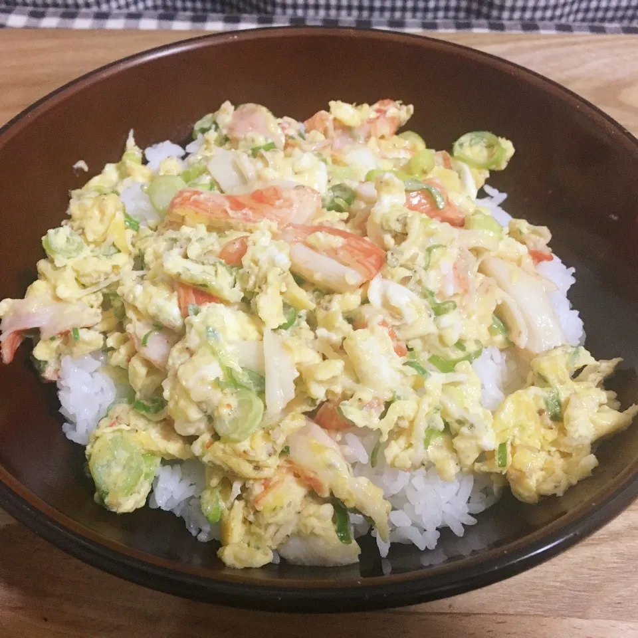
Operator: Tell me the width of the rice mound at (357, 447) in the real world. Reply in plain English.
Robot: The true width of the rice mound at (357, 447) is 15.1 cm.
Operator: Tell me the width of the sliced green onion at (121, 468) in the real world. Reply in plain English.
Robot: The true width of the sliced green onion at (121, 468) is 2.2 cm.
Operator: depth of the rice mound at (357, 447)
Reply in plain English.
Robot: The camera is separated from the rice mound at (357, 447) by 25.8 cm.
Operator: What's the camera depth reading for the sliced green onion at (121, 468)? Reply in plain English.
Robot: In camera coordinates, the sliced green onion at (121, 468) has a depth of 24.7 cm.
